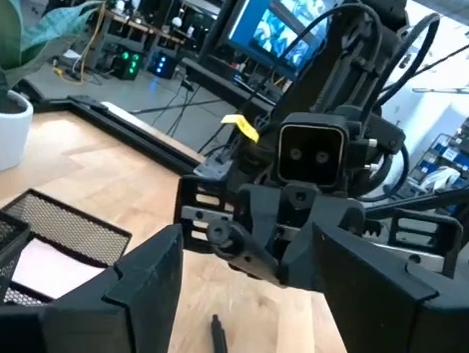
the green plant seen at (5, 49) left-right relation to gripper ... Left.
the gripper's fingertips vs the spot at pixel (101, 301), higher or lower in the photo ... Higher.
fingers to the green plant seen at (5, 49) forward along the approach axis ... 249 millimeters.
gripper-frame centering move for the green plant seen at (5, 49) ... Left by 222 millimeters; up by 66 millimeters.
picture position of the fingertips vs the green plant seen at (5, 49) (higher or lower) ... Lower.
